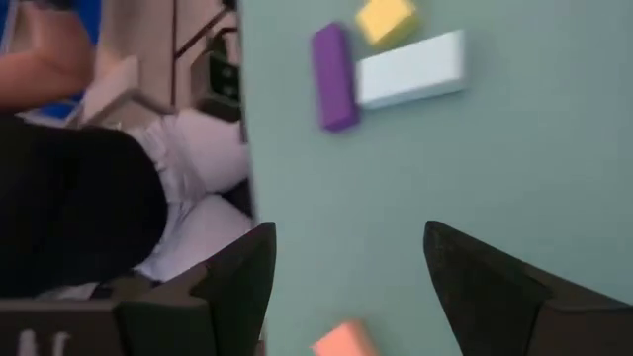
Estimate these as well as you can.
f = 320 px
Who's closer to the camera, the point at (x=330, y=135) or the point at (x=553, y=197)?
point at (x=553, y=197)
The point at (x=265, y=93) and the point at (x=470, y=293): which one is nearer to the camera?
point at (x=470, y=293)
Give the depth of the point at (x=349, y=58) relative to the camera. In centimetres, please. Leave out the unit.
22.1
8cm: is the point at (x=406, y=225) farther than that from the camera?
yes
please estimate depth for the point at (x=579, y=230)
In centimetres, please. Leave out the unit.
13.5
